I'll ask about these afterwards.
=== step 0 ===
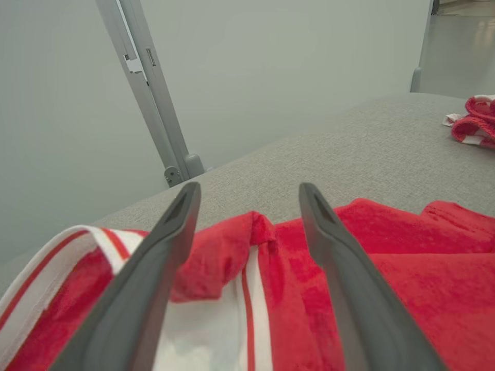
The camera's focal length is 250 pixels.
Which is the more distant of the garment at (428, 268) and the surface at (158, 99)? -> surface at (158, 99)
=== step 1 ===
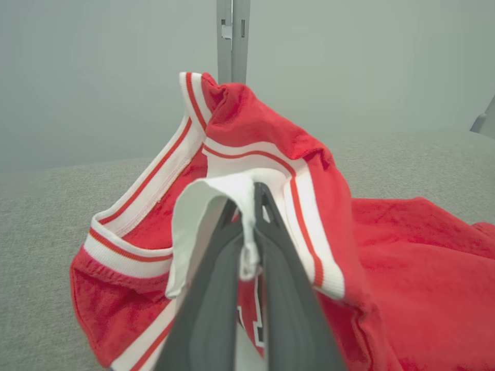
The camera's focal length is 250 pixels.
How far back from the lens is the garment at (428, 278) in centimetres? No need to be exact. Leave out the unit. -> 18
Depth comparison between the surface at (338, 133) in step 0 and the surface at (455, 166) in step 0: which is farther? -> surface at (338, 133) in step 0
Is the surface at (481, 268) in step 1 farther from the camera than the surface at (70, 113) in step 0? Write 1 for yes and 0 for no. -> 0
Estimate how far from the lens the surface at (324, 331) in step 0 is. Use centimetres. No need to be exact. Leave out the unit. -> 15
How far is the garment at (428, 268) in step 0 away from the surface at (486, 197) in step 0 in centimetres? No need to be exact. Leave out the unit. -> 13
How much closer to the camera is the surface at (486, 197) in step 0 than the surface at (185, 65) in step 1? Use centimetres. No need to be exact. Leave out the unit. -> 32
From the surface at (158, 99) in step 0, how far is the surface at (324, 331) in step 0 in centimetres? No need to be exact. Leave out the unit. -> 55
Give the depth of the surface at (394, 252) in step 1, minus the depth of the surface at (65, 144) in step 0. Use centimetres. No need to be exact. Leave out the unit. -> -29
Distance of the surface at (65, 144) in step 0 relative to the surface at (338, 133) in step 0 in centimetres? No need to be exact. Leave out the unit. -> 51
